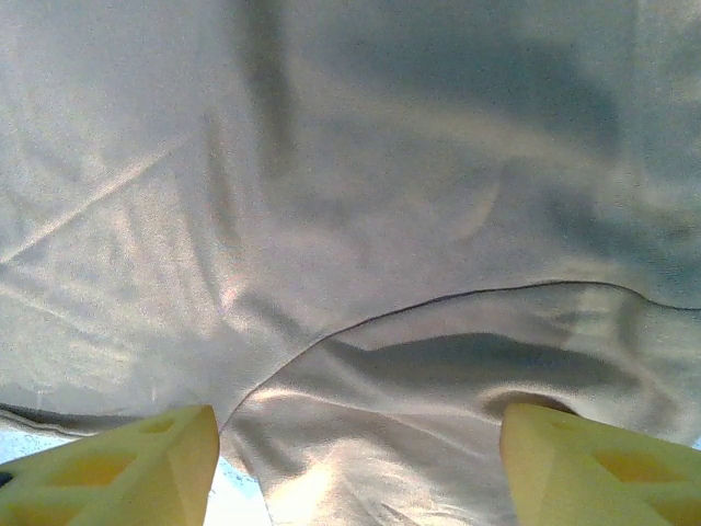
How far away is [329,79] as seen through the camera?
4.17 inches

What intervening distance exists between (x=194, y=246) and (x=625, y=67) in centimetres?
13.0

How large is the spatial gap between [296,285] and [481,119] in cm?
7.4

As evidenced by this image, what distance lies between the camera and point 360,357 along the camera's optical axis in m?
0.141

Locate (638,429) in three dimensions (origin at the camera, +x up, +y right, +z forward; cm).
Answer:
(-4.3, 7.7, 11.4)

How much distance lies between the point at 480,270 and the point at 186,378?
0.443 ft

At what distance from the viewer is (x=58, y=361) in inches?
8.73

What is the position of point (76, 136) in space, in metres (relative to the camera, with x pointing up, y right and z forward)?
(0.045, -0.095, 0.147)

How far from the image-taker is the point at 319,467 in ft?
0.568

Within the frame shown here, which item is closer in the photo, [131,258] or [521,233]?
[521,233]

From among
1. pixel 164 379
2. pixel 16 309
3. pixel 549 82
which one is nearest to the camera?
pixel 549 82

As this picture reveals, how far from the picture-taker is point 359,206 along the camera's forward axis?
0.118 m

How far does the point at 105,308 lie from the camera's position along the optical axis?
0.605 ft

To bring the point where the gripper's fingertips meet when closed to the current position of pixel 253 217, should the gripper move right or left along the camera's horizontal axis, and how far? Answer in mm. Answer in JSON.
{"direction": "left", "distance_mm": 32}

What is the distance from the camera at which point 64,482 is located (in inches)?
2.64

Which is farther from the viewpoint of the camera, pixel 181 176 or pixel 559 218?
pixel 181 176

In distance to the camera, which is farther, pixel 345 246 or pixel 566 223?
pixel 345 246

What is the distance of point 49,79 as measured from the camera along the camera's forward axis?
0.140 meters

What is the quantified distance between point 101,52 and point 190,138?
0.037 metres

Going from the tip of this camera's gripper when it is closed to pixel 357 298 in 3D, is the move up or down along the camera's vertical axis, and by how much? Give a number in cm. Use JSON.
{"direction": "up", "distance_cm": 2.5}

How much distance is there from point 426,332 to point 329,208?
4.6 centimetres

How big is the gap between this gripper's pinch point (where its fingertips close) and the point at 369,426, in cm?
6.4

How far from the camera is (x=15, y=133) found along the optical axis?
0.158 m

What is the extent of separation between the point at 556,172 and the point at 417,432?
95mm

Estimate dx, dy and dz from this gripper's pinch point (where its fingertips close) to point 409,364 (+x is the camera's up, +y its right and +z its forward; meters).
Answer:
(0.004, 0.016, 0.041)

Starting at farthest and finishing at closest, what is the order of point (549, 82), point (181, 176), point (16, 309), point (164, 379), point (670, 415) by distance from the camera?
1. point (16, 309)
2. point (164, 379)
3. point (181, 176)
4. point (670, 415)
5. point (549, 82)

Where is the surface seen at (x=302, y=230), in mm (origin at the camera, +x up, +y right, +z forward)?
(11, -15, 128)
